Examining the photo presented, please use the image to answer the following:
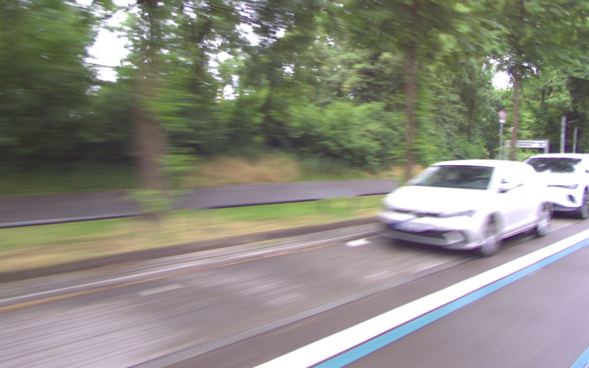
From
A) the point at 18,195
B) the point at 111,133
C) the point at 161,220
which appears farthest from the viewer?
the point at 111,133

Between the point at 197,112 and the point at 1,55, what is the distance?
7.11 metres

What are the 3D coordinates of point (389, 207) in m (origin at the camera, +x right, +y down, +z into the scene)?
(1.60, 0.36, 7.27)

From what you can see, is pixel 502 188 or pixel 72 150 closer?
pixel 502 188

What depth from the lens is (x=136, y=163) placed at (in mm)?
12877

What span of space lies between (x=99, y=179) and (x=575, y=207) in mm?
12022

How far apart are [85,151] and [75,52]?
3210 millimetres

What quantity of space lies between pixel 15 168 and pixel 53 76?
2.74m

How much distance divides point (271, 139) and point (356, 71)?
8.37 meters

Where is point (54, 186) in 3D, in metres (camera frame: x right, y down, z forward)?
(-6.05, 0.06, 10.21)

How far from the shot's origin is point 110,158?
1175cm

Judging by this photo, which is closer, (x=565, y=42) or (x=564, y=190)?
(x=564, y=190)

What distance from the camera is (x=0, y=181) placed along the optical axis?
376 inches

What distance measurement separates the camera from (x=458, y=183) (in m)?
7.34

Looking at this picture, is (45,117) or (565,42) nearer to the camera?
(45,117)

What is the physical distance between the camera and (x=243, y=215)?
7977mm

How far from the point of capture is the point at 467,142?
43736 mm

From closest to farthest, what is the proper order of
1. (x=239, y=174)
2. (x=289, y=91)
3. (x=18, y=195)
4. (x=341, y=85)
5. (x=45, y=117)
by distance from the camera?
(x=18, y=195) → (x=45, y=117) → (x=239, y=174) → (x=289, y=91) → (x=341, y=85)

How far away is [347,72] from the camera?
1042 inches

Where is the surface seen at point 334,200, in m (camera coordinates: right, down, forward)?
(1.03, 0.39, 11.03)

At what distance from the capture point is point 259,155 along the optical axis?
16.8 meters

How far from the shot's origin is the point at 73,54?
41.9 ft

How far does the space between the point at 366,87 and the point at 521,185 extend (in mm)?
17874
